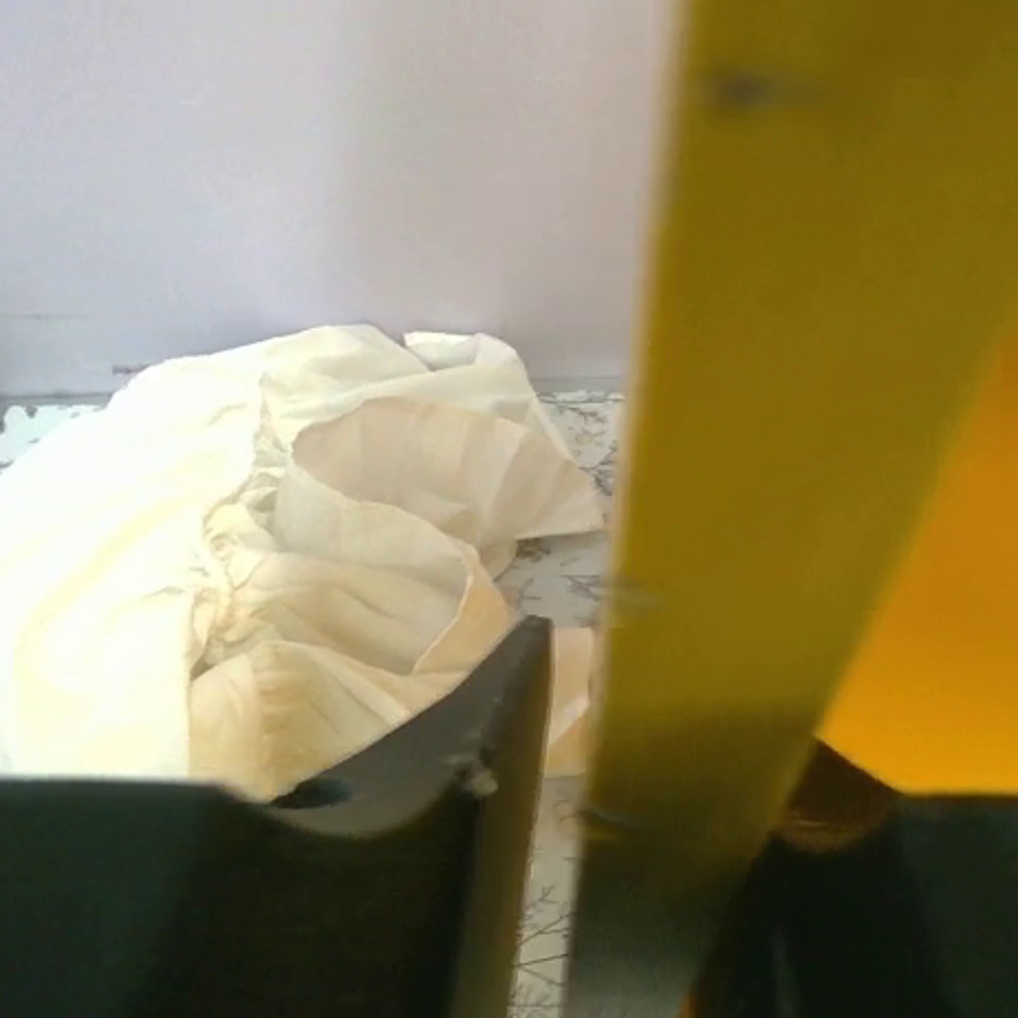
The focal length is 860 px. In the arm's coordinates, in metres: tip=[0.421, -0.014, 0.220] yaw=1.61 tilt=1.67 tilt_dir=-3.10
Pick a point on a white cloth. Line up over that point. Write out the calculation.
White cloth: pixel (223, 578)
Spot straight below the gripper: (557, 1014)
Offset right in the picture: about -0.129 m
Offset up in the picture: about 0.115 m
Picture right, in the arm's axes = (cos(yaw), sin(yaw)) = (cos(1.61), sin(1.61)) = (-0.039, 0.999)
Picture up, in the arm's axes = (-sin(yaw), cos(yaw)) = (-0.999, -0.039)
Move = offset right * picture right + offset up * picture up = -0.129 * (-0.039, 0.999) + 0.115 * (-0.999, -0.039) = (-0.110, -0.133) m
Goal = tip + move = (0.421, -0.014) + (-0.110, -0.133) = (0.311, -0.147) m
Distance to move = sqrt((-0.110)^2 + (-0.133)^2) = 0.173 m
Already lined up (within 0.02 m)? 0.173 >= 0.02, so no
